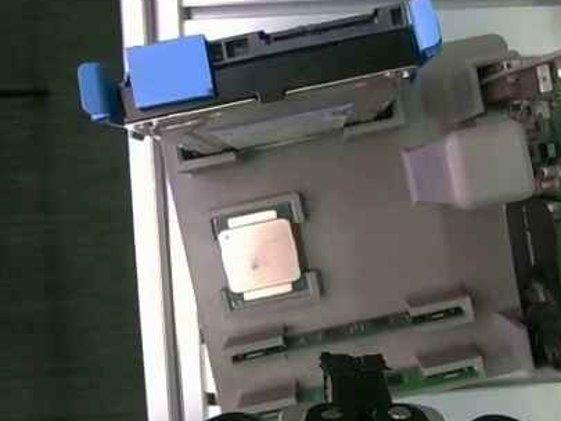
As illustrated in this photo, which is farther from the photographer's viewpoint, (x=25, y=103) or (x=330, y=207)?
(x=25, y=103)

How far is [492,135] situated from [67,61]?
3.928ft

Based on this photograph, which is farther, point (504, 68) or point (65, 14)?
point (65, 14)

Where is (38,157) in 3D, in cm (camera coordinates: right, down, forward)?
(-52.2, -11.6, 122.9)

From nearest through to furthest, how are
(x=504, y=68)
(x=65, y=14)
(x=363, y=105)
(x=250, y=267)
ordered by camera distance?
(x=363, y=105) < (x=504, y=68) < (x=250, y=267) < (x=65, y=14)

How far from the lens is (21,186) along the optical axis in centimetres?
123.4

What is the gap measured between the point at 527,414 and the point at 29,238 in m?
1.143

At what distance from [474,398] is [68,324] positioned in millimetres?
1078

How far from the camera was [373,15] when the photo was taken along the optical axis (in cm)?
18.0

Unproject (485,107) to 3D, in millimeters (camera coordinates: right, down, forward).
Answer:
(114, -58, 294)

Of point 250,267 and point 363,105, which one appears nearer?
point 363,105

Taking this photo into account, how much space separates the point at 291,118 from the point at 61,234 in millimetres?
1116

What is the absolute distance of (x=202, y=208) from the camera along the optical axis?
0.335 meters

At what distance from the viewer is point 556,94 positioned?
0.245 meters

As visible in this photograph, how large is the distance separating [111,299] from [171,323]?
93.1cm

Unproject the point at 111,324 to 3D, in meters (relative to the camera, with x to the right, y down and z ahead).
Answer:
(-0.365, 0.249, 1.225)

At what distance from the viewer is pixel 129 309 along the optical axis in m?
1.221

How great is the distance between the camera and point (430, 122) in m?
0.323

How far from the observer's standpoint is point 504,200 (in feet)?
0.622

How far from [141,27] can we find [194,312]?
0.178m

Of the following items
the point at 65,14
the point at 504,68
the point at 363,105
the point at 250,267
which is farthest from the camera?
the point at 65,14

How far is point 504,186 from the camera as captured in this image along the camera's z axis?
18.7 cm

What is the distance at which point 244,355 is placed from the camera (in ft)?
1.036
